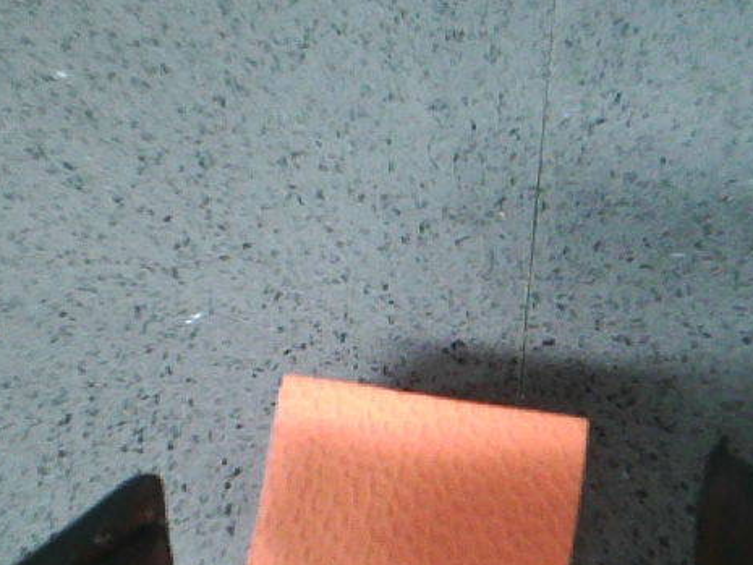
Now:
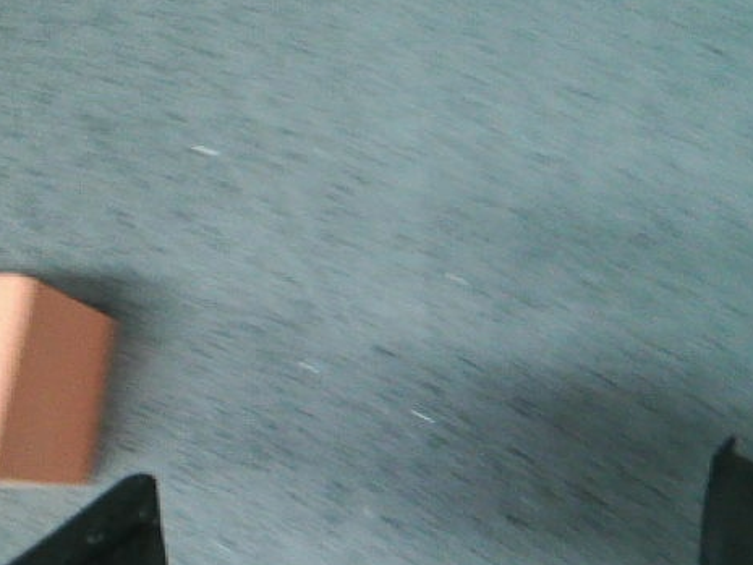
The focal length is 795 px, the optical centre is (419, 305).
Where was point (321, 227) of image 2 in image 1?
[196, 152]
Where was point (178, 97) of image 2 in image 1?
[32, 21]
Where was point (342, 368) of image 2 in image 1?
[224, 318]
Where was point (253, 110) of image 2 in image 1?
[115, 25]
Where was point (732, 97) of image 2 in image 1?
out of view
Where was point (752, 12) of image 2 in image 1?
out of view
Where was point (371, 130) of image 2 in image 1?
[252, 30]
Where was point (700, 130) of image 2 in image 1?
out of view
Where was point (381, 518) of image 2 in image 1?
hidden
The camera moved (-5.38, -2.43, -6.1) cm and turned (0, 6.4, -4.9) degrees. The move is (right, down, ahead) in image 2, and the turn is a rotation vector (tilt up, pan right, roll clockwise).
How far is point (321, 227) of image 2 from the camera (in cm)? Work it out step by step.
Same point in image 1: (196, 152)
Lens distortion: small
Without the rotation = (196, 152) rotated by (0, -6.4, 4.9) degrees = (111, 123)
Parallax in x = 111 - 321 = -210 px
Pixels from centre = 111 - 419 = -308 px
Depth = (focal length * move right - pixels from centre * move ahead) / parallax = (795 * (-5.38) - (-308) * (-6.1)) / (-210) = (-4277.1 - 1878.8) / (-210) = -6155.9 / (-210) = 29.3 cm
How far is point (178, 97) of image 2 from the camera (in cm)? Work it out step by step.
Same point in image 1: (32, 21)
Lens distortion: small
Without the rotation = (32, 21) rotated by (0, -6.4, 4.9) degrees = (-56, -35)
Parallax in x = -56 - 178 = -234 px
Pixels from centre = -56 - 419 = -475 px
Depth = (focal length * move right - pixels from centre * move ahead) / parallax = (795 * (-5.38) - (-475) * (-6.1)) / (-234) = (-4277.1 - 2897.5) / (-234) = -7174.6 / (-234) = 30.7 cm
